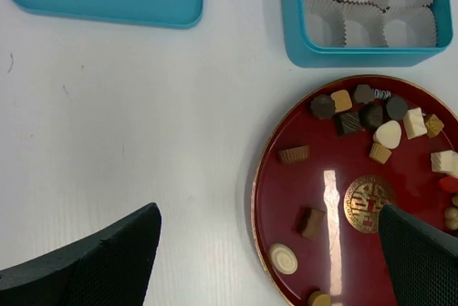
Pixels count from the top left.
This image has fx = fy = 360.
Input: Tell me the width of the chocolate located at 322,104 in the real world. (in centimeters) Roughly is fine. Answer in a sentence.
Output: To fit around the chocolate located at 322,104, the fingers should spread 3cm.
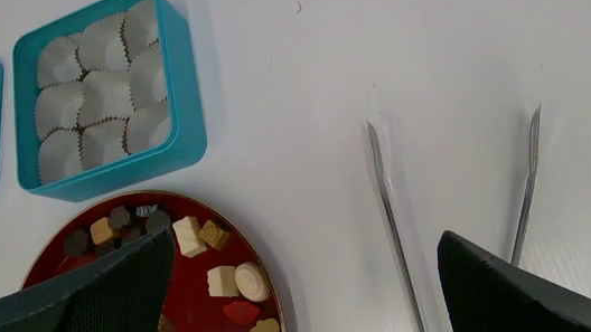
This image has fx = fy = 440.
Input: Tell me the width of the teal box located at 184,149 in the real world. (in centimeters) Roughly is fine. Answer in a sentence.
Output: To fit around the teal box located at 184,149, the fingers should spread 20cm.
